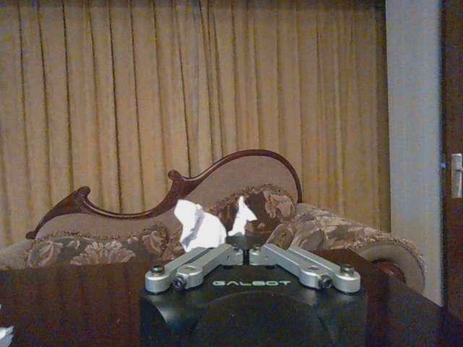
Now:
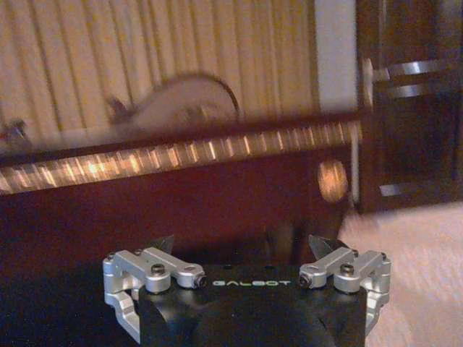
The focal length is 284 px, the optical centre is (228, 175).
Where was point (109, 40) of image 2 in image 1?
[177, 109]
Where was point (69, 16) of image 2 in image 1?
[144, 88]
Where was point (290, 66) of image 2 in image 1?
[356, 141]
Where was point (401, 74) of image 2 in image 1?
out of view
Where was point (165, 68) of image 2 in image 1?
[226, 137]
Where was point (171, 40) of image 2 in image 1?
[234, 112]
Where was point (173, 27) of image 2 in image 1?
[238, 100]
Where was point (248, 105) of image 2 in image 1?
[308, 179]
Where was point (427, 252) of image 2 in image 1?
out of view
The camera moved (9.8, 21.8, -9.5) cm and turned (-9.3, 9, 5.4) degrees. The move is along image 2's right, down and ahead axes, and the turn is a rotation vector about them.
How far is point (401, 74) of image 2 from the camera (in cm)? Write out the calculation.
Same point in image 1: out of view, so can't triangulate
Depth ≈ 173.1 cm
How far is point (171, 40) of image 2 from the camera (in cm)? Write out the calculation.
Same point in image 1: (234, 112)
Lens distortion: small
With the camera's turn undone = (234, 112) rotated by (9.3, -9, -5.4) degrees = (180, 62)
Shift in y = 62 - 40 = 22 px
Pixels from centre = 62 - 175 = -113 px
Depth = (focal length × move down - pixels from centre × move ahead) / shift = (284 × 21.8 - (-113) × (-9.5)) / 22 = (6191.2 - 1073.5) / 22 = 5117.7 / 22 = 232.6 cm
